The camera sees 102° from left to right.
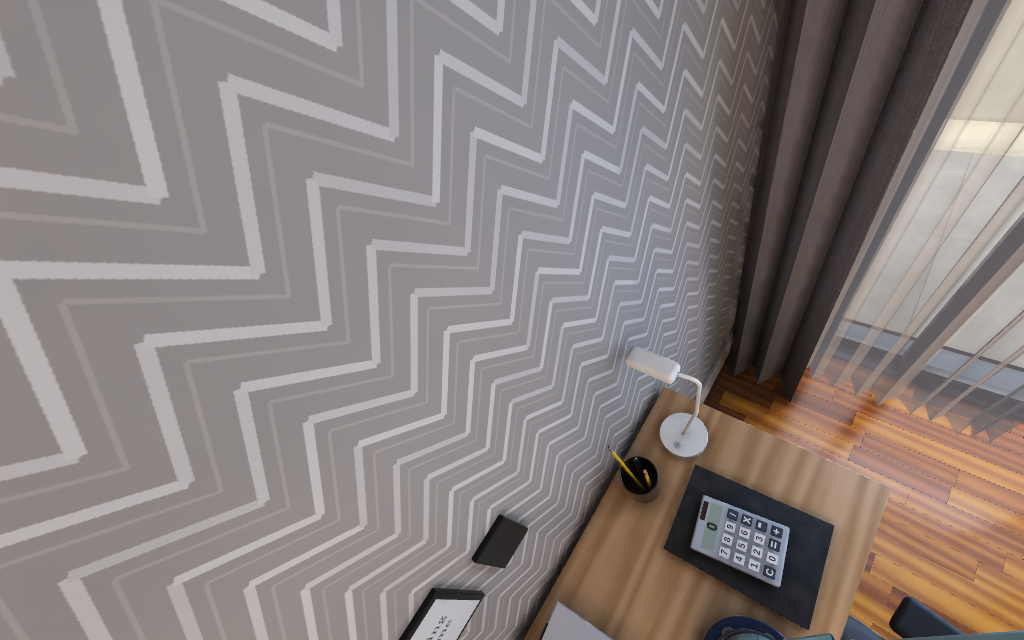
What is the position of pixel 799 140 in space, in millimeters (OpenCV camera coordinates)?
(631, -394, 919)

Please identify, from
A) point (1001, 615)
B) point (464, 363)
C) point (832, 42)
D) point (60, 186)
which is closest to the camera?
point (60, 186)

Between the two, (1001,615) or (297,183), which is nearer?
(297,183)

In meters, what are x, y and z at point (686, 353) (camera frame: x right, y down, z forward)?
(0.529, 0.102, 1.269)

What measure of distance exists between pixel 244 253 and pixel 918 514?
1985mm

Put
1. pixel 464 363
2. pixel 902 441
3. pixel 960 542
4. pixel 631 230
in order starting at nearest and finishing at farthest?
pixel 464 363, pixel 631 230, pixel 960 542, pixel 902 441

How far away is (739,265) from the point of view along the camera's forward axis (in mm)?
1430

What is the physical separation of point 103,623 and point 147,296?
21.3 cm

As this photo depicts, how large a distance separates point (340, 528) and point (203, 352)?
0.23 meters

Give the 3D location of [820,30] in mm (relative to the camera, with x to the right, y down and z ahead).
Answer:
(544, -511, 738)

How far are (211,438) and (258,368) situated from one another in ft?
0.17

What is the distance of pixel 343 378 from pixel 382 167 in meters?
0.17

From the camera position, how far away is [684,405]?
42.29 inches

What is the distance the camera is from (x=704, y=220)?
36.88 inches

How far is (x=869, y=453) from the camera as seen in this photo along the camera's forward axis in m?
1.50

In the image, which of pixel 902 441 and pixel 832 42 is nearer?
pixel 832 42

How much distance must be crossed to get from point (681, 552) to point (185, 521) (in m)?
0.93

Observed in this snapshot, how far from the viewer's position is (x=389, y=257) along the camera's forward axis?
32.7 cm

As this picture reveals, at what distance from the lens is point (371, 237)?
309 millimetres

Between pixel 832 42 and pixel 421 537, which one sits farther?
pixel 832 42

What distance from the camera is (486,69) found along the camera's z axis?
0.34 meters

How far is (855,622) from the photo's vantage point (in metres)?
0.96

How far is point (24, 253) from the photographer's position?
0.597 ft
